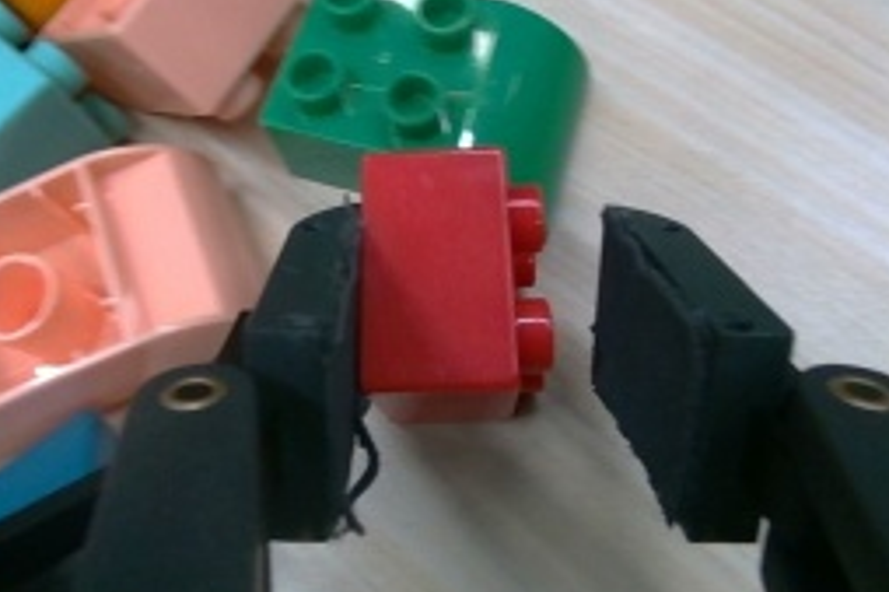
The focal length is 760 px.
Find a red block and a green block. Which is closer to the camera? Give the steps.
Red block: at (453, 334), depth: about 8.6 cm
Green block: at (421, 68), depth: about 12.2 cm
Comparison: 8.6 < 12.2
Closer: red block
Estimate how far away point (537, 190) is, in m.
0.093
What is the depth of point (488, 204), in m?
0.090
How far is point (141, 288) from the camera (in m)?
0.111
